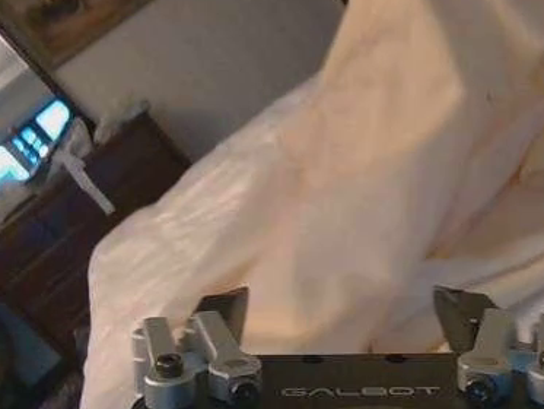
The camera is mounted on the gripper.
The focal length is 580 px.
What's the camera depth reading for the spot at <232, 40>?
~3.73 m
How far does the camera sit from the spot at <219, 22>?
~3.70 m
what is distance of the spot at <152, 127> to the camera
~3.14 m
How far away from the viewer does the spot at <96, 85> sit?
~3.50 m
I'd like the distance from the camera to the spot at <51, 306>.
~3.04 m
distance from camera to the spot at <44, 105>?
~3.40 m
